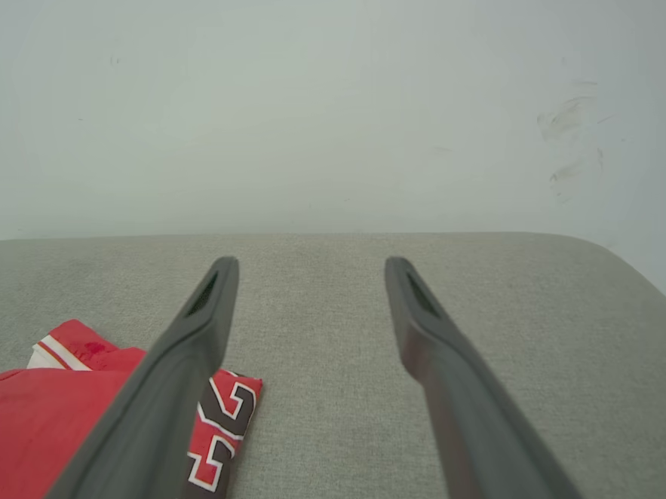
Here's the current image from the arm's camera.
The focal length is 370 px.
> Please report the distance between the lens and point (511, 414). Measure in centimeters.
Around 6.4 centimeters
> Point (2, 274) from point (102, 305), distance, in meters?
Around 0.218 meters
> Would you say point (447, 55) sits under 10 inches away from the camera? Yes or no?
No
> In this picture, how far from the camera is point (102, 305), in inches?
Around 15.3 inches
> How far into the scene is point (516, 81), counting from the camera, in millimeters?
Around 587 millimeters
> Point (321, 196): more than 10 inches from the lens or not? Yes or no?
Yes
